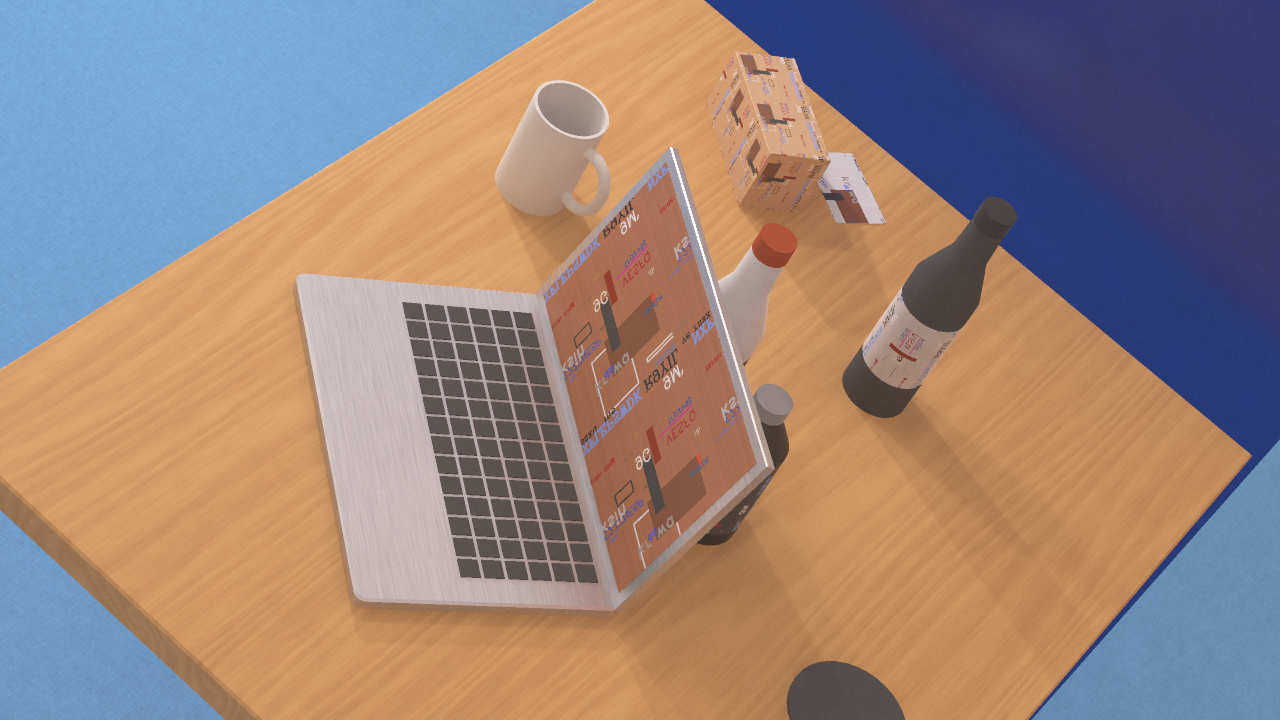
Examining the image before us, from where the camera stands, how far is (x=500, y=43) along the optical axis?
359.6 cm

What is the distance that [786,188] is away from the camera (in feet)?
7.922

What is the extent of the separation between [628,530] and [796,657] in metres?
0.170

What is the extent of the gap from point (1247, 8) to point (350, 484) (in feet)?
3.005

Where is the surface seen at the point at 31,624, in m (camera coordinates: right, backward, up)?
(-0.609, -2.748, -0.265)

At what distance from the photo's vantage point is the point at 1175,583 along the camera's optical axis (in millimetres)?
3430

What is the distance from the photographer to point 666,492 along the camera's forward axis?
2034 millimetres

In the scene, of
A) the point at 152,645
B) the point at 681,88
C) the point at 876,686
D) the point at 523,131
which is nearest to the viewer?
the point at 152,645

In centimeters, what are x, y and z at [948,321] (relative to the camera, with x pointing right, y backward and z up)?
(25.0, -222.9, 3.1)

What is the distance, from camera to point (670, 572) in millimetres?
2115

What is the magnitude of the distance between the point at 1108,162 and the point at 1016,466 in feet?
1.172

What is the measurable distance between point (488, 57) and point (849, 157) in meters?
1.135

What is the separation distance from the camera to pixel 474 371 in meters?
2.153

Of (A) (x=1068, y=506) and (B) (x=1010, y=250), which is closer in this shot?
(A) (x=1068, y=506)

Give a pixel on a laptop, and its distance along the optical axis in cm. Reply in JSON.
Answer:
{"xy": [535, 420], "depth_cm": 214.5}

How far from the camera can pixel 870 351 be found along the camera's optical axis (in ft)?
7.501

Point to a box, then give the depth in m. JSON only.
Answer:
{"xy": [767, 132], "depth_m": 2.389}

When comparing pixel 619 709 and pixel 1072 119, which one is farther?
pixel 1072 119

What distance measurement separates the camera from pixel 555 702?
6.536ft
